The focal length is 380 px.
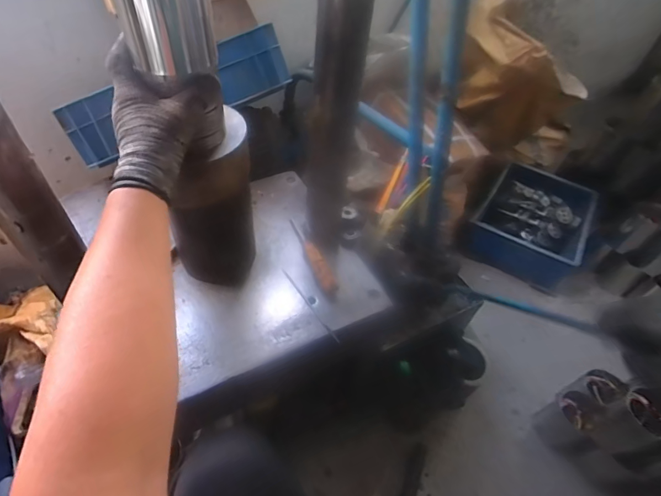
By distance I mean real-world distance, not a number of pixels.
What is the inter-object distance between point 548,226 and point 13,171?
135.4cm

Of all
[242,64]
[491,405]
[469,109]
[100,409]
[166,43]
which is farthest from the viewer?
[469,109]

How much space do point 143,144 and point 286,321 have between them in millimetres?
341

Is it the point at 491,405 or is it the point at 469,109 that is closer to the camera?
the point at 491,405

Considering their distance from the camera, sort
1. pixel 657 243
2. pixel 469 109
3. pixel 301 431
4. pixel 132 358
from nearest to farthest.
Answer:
pixel 132 358 < pixel 301 431 < pixel 657 243 < pixel 469 109

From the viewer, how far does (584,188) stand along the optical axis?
1.38m

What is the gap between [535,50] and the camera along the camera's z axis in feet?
3.14

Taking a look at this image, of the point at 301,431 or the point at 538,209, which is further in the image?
the point at 538,209

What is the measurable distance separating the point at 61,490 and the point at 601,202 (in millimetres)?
1430

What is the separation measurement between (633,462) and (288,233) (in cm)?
74.8

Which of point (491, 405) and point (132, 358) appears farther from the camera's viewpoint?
point (491, 405)

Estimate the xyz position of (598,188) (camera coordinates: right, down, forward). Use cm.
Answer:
(90.6, -20.9, 139.0)

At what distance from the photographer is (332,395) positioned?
0.88 m

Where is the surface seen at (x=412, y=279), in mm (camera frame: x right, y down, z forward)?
(159, 61, 782)

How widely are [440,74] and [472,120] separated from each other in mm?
797

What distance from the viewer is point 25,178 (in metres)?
0.37

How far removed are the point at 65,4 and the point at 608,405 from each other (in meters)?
1.37

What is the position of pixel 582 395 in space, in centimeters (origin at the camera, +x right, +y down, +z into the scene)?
(52.5, 30.9, 87.4)

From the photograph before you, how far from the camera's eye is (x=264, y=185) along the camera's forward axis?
795mm

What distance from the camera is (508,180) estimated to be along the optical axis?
1332 millimetres

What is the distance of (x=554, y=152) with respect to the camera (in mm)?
1474

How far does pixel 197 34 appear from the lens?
1.218ft

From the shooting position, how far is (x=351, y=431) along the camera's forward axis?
86.0cm
